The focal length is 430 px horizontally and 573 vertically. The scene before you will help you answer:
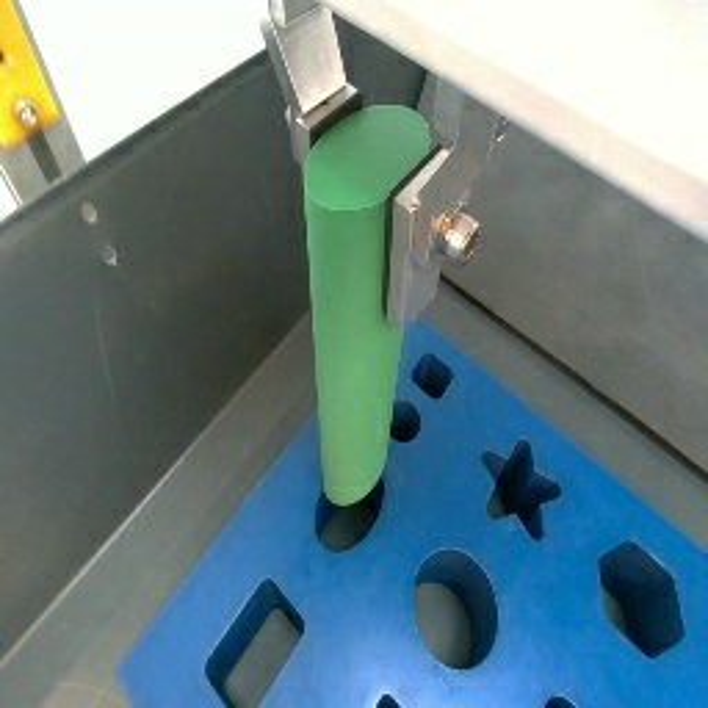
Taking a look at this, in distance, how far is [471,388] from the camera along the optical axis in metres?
0.27

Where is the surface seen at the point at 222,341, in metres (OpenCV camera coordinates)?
(-0.087, -0.006, 0.304)

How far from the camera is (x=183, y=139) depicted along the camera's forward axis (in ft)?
0.80

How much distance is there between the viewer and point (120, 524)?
27.6cm

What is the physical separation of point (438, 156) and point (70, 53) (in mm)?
227

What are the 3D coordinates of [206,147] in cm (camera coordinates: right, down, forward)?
(-8.3, -9.2, 25.4)

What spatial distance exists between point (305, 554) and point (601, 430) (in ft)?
0.78

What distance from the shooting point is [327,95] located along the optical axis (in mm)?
125

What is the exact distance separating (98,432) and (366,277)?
20.4cm

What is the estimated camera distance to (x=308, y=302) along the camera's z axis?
0.36 m

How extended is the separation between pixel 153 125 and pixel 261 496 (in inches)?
6.34

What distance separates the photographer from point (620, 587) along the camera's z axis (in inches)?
10.10

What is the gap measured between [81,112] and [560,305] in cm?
34.0

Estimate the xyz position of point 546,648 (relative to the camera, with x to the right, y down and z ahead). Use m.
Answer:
(0.097, 0.108, 0.208)

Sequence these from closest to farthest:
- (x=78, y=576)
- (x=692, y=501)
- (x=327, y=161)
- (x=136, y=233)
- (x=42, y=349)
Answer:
(x=327, y=161)
(x=42, y=349)
(x=136, y=233)
(x=78, y=576)
(x=692, y=501)

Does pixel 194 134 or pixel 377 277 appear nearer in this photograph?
pixel 377 277

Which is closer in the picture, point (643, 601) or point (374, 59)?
point (643, 601)

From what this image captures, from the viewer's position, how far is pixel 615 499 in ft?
0.80

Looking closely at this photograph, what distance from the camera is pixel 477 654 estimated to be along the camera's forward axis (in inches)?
9.10

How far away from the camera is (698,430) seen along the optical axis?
30.1 centimetres

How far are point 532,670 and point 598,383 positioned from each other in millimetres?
189

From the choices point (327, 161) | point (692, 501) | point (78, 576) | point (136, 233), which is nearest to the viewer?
point (327, 161)

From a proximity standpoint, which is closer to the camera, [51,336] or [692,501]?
[51,336]
